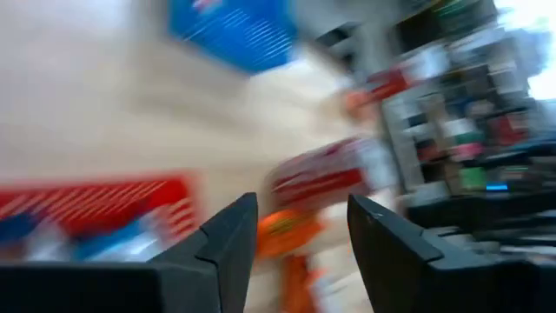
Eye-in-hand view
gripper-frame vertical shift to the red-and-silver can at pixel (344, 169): Down: 2 inches.
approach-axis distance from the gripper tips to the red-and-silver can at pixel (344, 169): 6 inches.
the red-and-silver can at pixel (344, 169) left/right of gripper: Right.
